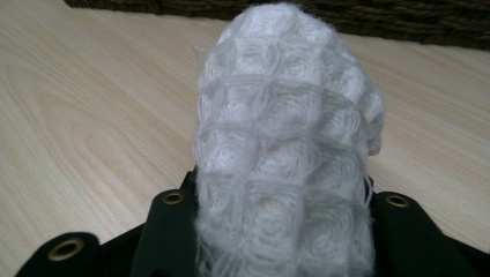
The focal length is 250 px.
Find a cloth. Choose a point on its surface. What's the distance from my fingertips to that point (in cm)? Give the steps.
Where the fingertips would meet: at (264, 153), depth ≈ 11.2 cm
Cloth: at (282, 150), depth ≈ 6.3 cm
Ahead = object depth − fingertip depth = 6.3 − 11.2 = -4.9 cm
Right of the fingertips ≈ 0.1 cm
Down from the fingertips ≈ -0.4 cm
Total distance = √(ahead² + right² + down²) = √((-4.9)² + 0.1² + (-0.4)²) = 4.9 cm
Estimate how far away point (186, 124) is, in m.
0.151
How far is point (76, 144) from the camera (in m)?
0.147
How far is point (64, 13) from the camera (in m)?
0.203
